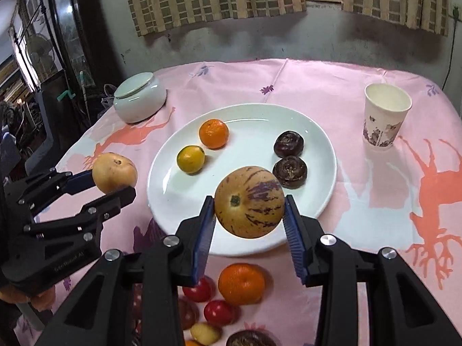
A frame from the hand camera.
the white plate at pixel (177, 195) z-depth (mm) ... 271
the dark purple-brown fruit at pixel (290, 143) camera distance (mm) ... 280
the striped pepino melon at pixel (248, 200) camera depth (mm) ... 103
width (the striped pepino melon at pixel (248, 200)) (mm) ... 38
